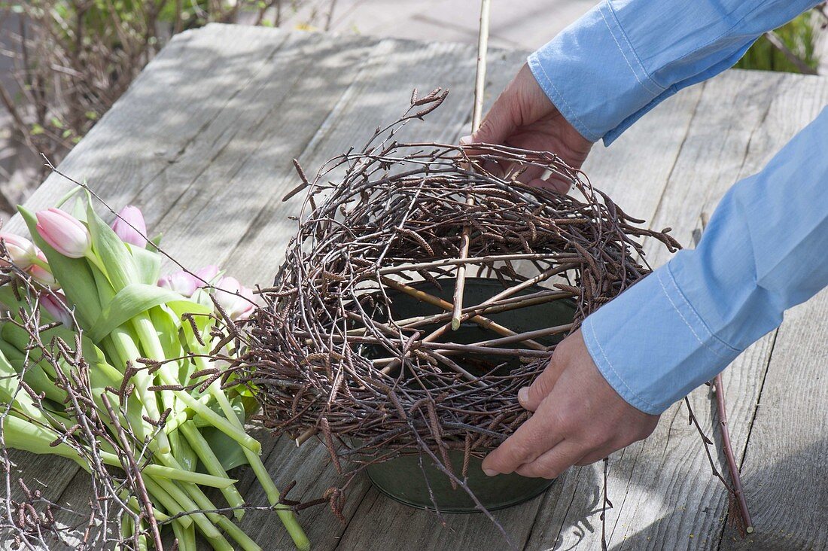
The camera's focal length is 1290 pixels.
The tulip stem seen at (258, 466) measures 9 millimeters across.
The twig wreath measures 333 millimeters across.
